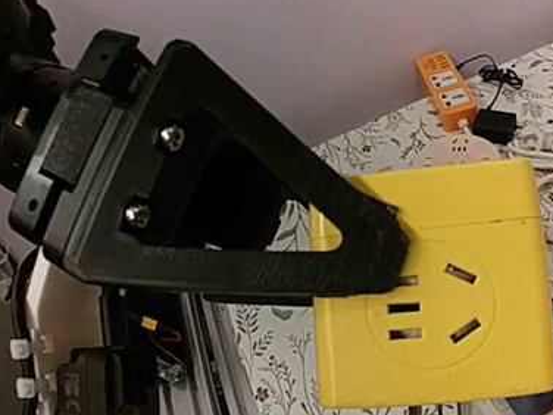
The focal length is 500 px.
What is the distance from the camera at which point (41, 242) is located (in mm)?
120

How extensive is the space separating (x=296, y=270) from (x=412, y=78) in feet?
2.212

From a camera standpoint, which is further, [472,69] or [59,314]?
[472,69]

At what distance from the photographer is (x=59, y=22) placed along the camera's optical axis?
1.806 feet

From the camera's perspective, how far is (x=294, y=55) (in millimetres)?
656

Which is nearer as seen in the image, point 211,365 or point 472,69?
point 211,365

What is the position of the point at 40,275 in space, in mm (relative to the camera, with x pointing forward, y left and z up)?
(151, 77, -23)

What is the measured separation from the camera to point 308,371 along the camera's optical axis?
1.476 feet

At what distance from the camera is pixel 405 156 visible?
23.98 inches

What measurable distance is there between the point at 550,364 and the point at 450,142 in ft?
1.606

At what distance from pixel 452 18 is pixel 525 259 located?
2.195 ft

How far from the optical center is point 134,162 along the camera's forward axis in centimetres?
11.9

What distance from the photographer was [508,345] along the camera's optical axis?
0.343 ft

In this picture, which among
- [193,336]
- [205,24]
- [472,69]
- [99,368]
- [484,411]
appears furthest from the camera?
[472,69]

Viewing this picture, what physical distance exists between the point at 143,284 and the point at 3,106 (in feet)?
0.345

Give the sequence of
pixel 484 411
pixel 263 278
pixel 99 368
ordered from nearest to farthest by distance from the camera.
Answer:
pixel 263 278
pixel 99 368
pixel 484 411

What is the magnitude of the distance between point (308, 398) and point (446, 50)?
545mm

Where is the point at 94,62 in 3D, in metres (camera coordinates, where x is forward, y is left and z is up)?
(0.131, 0.052, 0.039)

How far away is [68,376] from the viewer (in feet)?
0.492

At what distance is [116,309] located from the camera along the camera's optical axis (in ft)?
0.557

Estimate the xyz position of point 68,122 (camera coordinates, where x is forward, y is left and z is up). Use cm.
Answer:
(12.8, 5.7, 2.2)

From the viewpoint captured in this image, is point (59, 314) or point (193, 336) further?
point (193, 336)

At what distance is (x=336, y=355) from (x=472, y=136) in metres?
0.500
